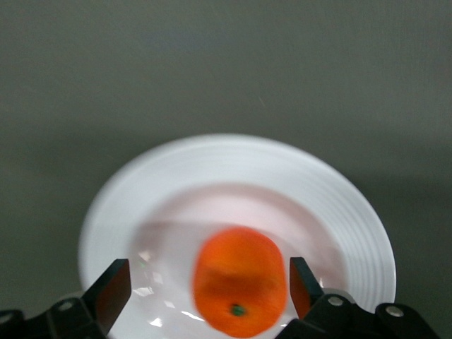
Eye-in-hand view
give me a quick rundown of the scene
A whole orange sits on a round white plate with a ridged rim, against a plain grey-green surface. Two dark gripper fingers come in from the bottom corners, one on each side of the fruit.
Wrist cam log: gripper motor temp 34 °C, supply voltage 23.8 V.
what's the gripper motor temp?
The gripper motor temp is 34 °C.
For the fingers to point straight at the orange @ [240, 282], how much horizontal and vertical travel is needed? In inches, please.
0.7 to the right, 0.3 down
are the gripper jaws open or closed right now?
The jaws are open, with a gap between them.
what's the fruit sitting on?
A white plate
